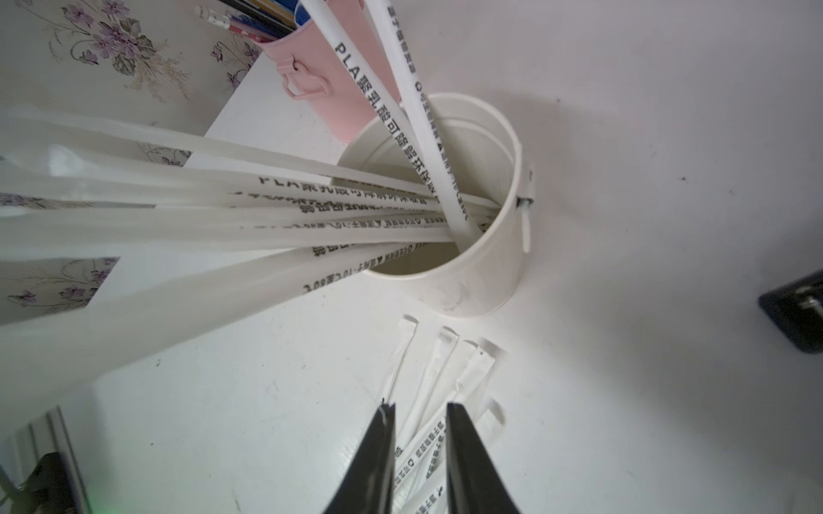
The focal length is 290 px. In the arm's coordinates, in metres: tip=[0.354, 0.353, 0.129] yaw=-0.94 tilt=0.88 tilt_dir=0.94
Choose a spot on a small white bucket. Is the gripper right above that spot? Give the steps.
Small white bucket: at (464, 284)
Where the gripper would land: (475, 396)
Gap right in the image ≈ 0.012 m (measured in the arm's xy plane; from this camera angle, the point appears left of the landing spot)
Gap up in the image ≈ 0.051 m
Image right, in the arm's axes = (cos(yaw), sin(yaw)) = (cos(-0.94), sin(-0.94)) = (0.590, -0.808)
Image up, in the arm's axes = (-sin(yaw), cos(yaw)) = (0.808, 0.590)
Move = gap right * image right + gap up * image up = 0.012 * (0.590, -0.808) + 0.051 * (0.808, 0.590) = (0.048, 0.020) m
Goal = tip + move = (0.354, 0.353) + (0.048, 0.020) = (0.402, 0.373) m
Length of the move = sqrt(0.048^2 + 0.020^2) = 0.052 m
Lined up (within 0.02 m)? 0.052 >= 0.02, so no
